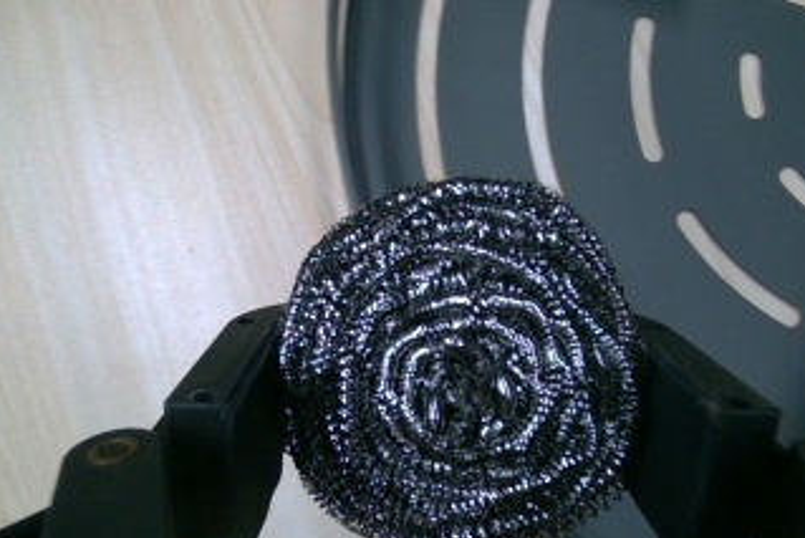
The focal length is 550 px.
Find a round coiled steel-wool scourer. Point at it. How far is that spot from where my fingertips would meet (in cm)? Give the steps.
Where the fingertips would meet: at (430, 345), depth ~ 11.2 cm
Round coiled steel-wool scourer: at (460, 347), depth ~ 6.9 cm
Forward = object depth - fingertip depth = 6.9 - 11.2 = -4.3 cm
Right of the fingertips ~ 0.0 cm
Down from the fingertips ~ -0.3 cm
Distance = sqrt(forward**2 + right**2 + down**2) = sqrt((-4.3)**2 + 0.0**2 + (-0.3)**2) = 4.3 cm
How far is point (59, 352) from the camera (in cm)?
20.7
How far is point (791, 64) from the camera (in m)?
0.196
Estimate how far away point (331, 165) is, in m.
0.206
